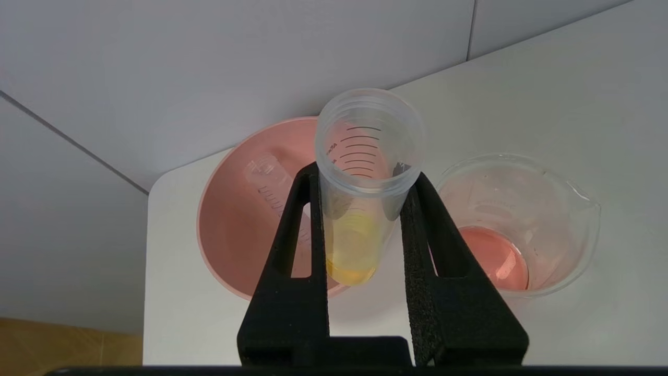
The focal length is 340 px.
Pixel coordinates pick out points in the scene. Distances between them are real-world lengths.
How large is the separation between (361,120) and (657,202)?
0.934 feet

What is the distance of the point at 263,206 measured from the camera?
0.306 metres

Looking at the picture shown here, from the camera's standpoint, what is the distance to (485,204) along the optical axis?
0.238 metres

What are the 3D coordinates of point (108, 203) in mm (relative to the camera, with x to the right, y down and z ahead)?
(-267, 22, 403)

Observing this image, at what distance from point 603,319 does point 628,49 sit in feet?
0.883

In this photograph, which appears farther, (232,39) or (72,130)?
(72,130)

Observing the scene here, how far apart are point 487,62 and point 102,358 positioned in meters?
1.378

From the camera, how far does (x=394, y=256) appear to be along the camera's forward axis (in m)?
0.291

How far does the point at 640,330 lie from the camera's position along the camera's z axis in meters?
0.225

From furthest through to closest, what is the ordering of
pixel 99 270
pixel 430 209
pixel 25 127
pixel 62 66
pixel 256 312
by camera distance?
pixel 99 270 → pixel 25 127 → pixel 62 66 → pixel 430 209 → pixel 256 312

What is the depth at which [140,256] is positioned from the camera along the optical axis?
528mm

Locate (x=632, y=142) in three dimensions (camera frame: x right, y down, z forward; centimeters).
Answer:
(25.8, -3.7, 28.6)

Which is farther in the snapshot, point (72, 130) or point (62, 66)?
point (72, 130)

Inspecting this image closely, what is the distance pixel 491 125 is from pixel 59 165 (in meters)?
0.429

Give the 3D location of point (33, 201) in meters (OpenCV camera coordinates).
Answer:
(-0.324, 0.018, 0.363)

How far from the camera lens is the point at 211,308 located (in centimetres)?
30.1

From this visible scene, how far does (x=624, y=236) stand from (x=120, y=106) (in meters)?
0.429

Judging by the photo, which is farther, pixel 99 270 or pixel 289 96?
pixel 99 270

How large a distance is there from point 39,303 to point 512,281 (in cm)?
71.9

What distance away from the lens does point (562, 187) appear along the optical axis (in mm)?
179

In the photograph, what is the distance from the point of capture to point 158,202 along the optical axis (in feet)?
1.218

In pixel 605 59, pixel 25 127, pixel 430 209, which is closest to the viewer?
pixel 430 209

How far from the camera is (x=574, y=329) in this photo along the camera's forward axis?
233 mm
